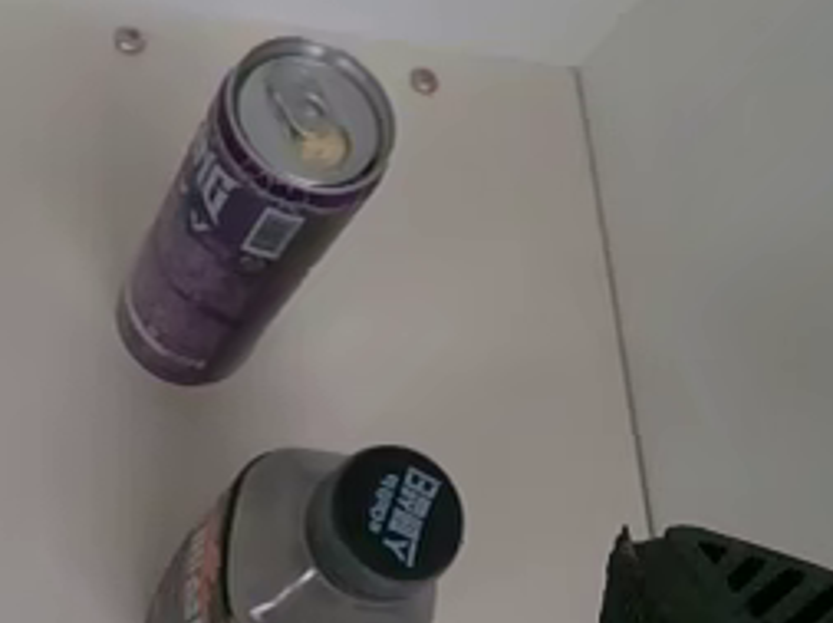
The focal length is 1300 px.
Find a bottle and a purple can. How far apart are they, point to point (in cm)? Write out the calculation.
Bottle: at (297, 594), depth ≈ 36.1 cm
Purple can: at (297, 133), depth ≈ 39.0 cm
Gap in the image plane ≈ 13.6 cm
Depth gap = 39.0 - 36.1 = 2.9 cm
Distance = √(gap in the image plane² + depth gap²) = √(13.6² + 2.9²) = 13.9 cm
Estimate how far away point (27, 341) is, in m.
0.505
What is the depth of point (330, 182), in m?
0.389
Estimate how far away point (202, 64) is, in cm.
57.0
